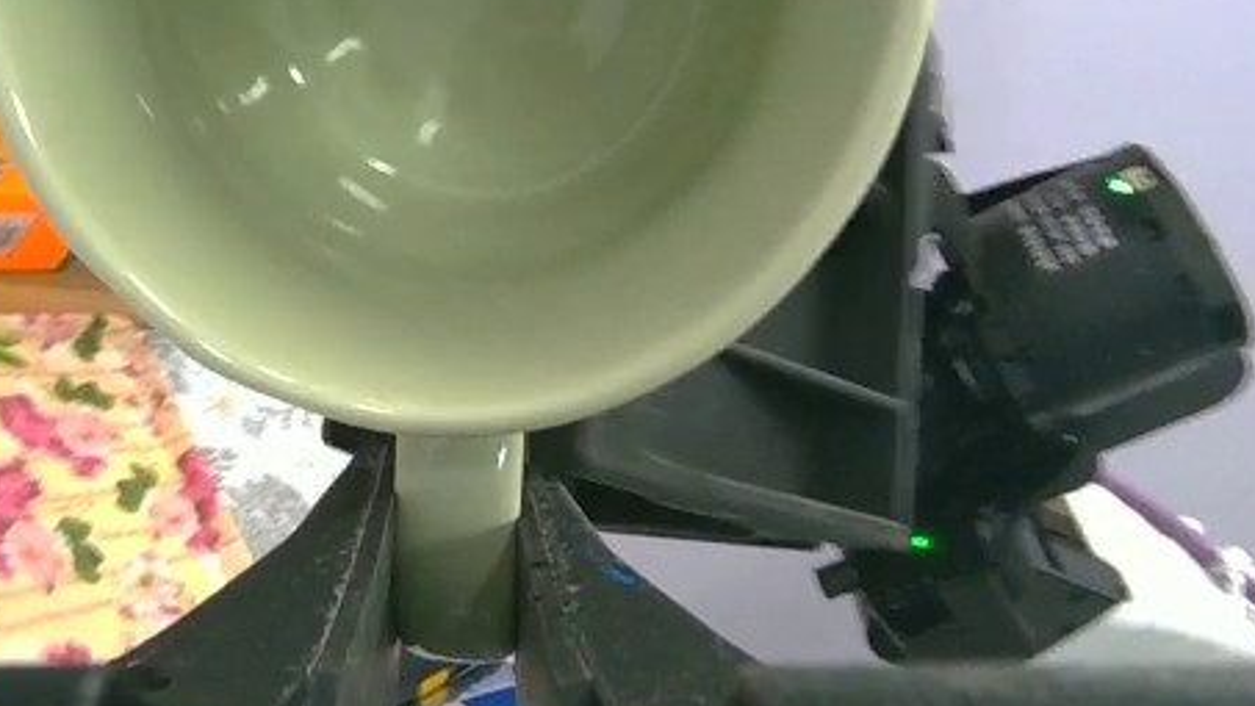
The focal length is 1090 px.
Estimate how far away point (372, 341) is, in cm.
12.1
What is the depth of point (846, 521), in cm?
17.3
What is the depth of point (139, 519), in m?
0.574
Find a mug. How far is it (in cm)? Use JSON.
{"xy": [450, 34], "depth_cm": 14.6}
